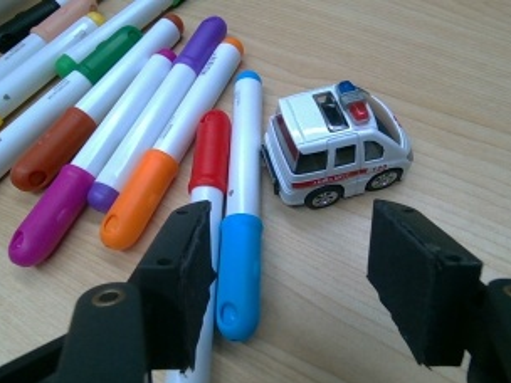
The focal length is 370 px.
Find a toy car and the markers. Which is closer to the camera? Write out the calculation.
Toy car: pixel (337, 143), depth ≈ 14.0 cm
Markers: pixel (113, 126), depth ≈ 18.0 cm
Compare the depths: 14.0 < 18.0
Answer: toy car
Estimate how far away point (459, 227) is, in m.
0.159
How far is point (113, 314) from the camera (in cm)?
6.1
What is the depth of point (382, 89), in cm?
20.1
